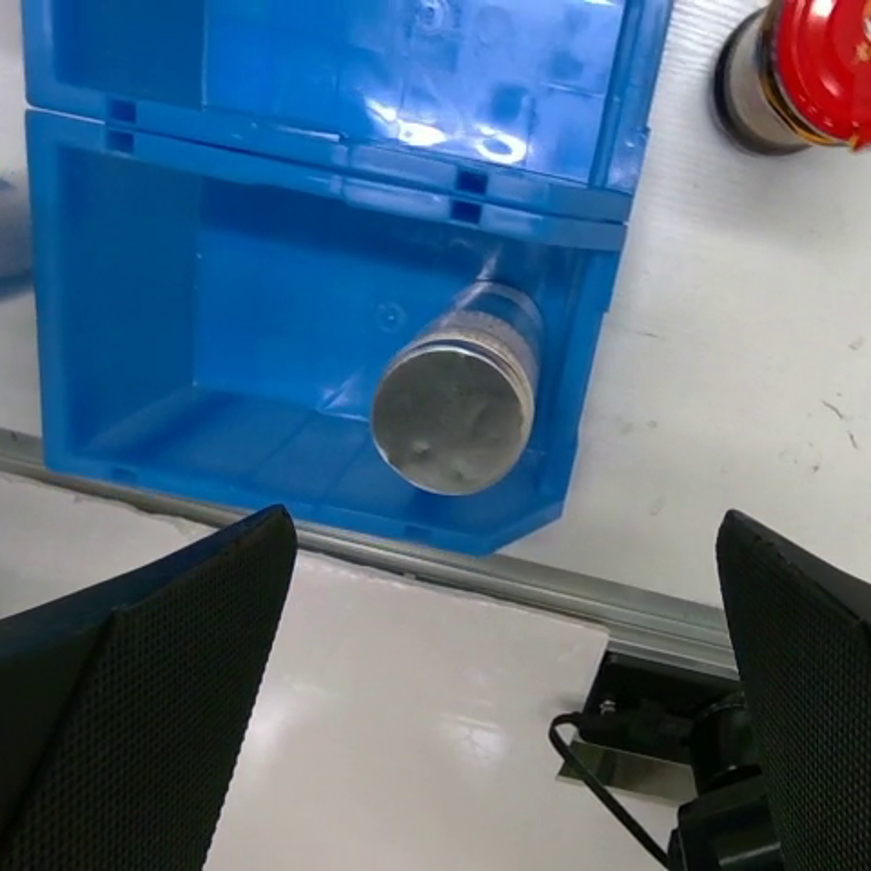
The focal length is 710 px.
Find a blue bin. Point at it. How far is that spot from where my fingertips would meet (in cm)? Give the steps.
Where the fingertips would meet: pixel (503, 525), depth ≈ 14.9 cm
Blue bin: pixel (229, 294), depth ≈ 39.6 cm
Ahead = object depth − fingertip depth = 39.6 − 14.9 = 24.7 cm
Right of the fingertips ≈ -16.4 cm
Down from the fingertips ≈ -10.1 cm
Straight-line distance = √(ahead² + right² + down²) = √(24.7² + (-16.4)² + (-10.1)²) = 31.3 cm
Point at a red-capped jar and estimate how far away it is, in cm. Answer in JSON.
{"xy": [850, 73], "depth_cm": 22.9}
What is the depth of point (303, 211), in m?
0.379
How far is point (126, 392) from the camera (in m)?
0.351
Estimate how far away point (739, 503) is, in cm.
42.9
